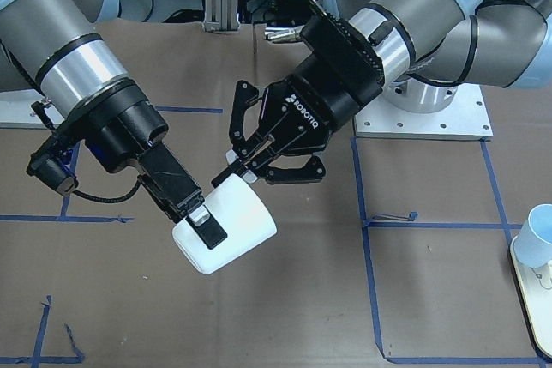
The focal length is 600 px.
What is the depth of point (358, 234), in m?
0.976
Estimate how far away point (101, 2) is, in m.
0.948
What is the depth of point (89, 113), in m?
0.542
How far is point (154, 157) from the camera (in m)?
0.517
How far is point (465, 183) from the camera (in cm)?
103.6
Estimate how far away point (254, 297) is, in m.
0.908
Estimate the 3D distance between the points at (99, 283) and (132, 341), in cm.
11.1
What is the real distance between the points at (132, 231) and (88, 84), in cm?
43.4
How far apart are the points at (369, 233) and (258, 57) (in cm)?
42.8
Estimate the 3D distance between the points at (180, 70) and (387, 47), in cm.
65.5
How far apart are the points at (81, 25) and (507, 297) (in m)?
0.720
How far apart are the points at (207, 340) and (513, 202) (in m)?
0.575
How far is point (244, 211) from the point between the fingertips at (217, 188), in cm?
5.2
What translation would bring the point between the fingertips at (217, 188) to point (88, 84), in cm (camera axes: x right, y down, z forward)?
-11.1, -8.5, -6.4
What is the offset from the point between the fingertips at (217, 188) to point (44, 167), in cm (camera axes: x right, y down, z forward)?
-14.9, -0.9, -6.9
